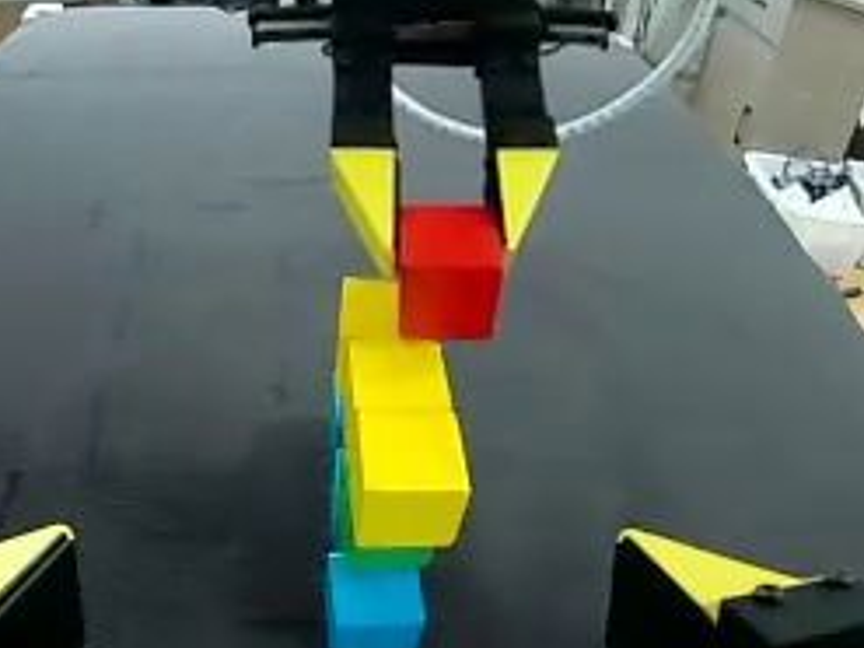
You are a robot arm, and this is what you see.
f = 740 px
**What's the camera depth reading for the red cube located at (452, 239), in cm? Number only.**
22.0

**The yellow cube located at (404, 457) is how far from the camera, in cm? Number only.**
20.6

**What's the actual width across the yellow cube located at (404, 457), in cm? Number only.**
3.3

**Tell me the width of the red cube located at (452, 239) in the real world. I need it in cm. Number only.**
3.0

